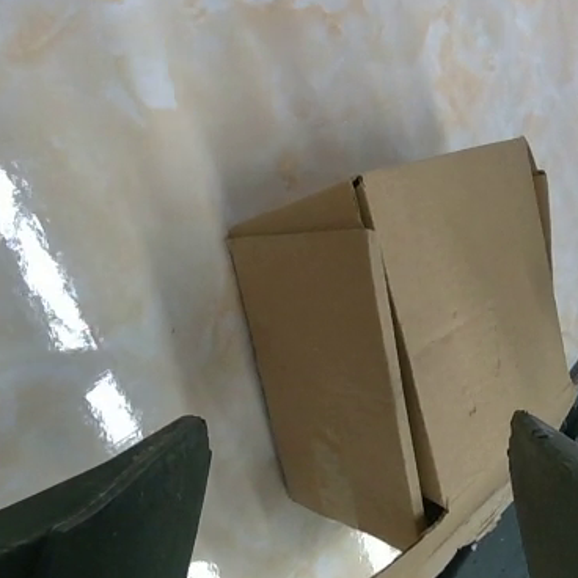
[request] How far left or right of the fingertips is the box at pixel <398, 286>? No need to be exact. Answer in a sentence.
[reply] I need to move sideways to line up with the box at pixel <398, 286>, and the move is 0.01 m right.
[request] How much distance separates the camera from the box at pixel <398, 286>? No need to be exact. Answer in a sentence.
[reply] The z-distance from the camera to the box at pixel <398, 286> is 0.17 m.
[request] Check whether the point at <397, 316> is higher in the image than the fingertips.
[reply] Yes.
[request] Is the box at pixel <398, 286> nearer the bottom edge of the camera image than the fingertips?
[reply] No.
